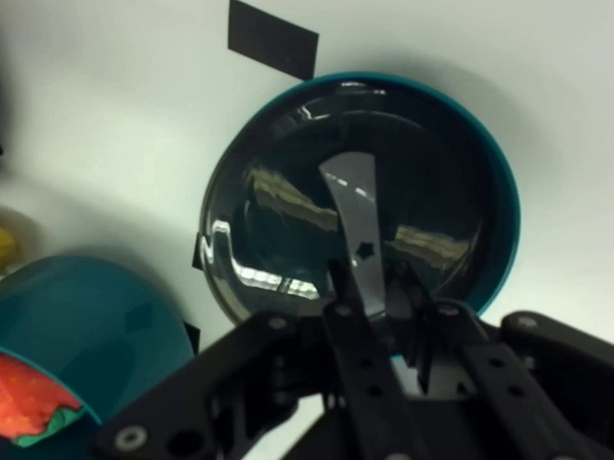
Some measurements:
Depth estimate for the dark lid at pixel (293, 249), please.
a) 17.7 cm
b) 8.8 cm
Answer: a
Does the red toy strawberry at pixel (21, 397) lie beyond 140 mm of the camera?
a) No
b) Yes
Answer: b
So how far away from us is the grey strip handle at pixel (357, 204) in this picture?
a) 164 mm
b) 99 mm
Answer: a
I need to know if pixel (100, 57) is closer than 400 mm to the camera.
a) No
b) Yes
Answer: b
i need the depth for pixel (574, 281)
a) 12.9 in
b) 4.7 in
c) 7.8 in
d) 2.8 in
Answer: c
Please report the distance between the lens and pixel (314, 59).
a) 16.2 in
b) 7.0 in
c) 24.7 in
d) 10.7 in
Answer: b
